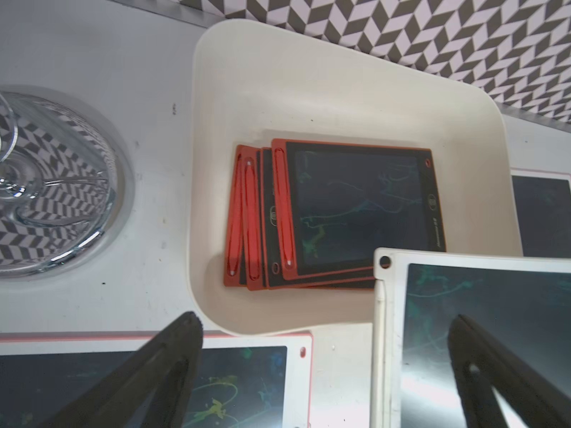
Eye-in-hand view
what's the gap in depth from pixel x=56, y=255 to pixel x=372, y=226
Answer: Around 74 millimeters deeper.
depth of pixel x=501, y=413
Answer: Maybe 69 millimeters.
please estimate depth for pixel x=393, y=174
Answer: Somewhere near 324 millimeters.
Less than 400 millimeters between the lens and pixel x=90, y=368? (Y/N)
Answer: Y
Which has more distance from the camera: pixel x=64, y=271 or pixel x=164, y=62?
Answer: Pixel x=164, y=62, I'd say.
How far is pixel x=56, y=255 away from pixel x=393, y=174?
Answer: About 374 millimeters, straight-line.
